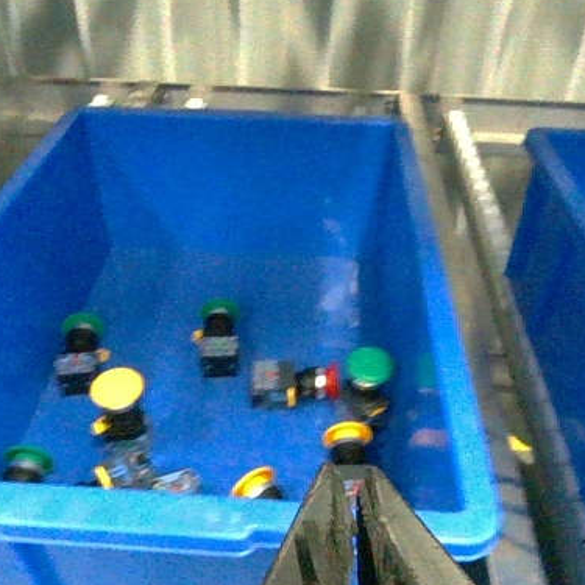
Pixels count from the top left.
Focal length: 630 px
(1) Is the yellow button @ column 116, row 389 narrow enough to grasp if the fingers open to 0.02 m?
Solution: no
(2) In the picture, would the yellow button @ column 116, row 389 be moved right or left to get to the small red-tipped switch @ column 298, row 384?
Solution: right
